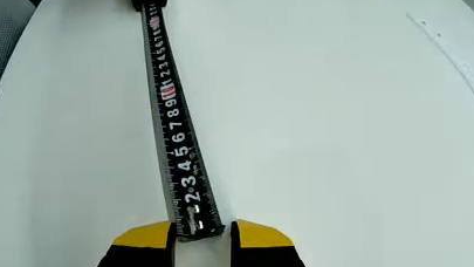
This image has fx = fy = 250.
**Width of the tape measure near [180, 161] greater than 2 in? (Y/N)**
N

